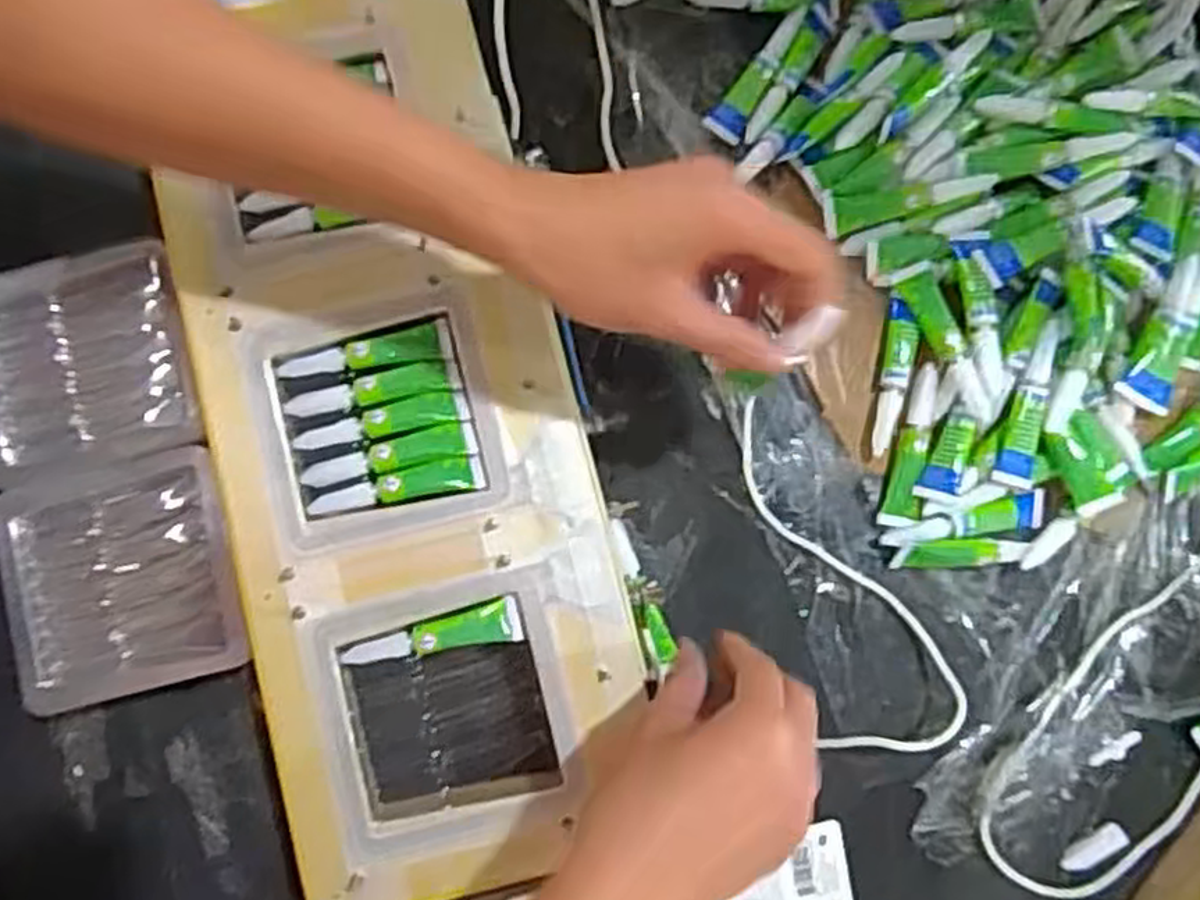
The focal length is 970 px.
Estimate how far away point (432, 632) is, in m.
0.439
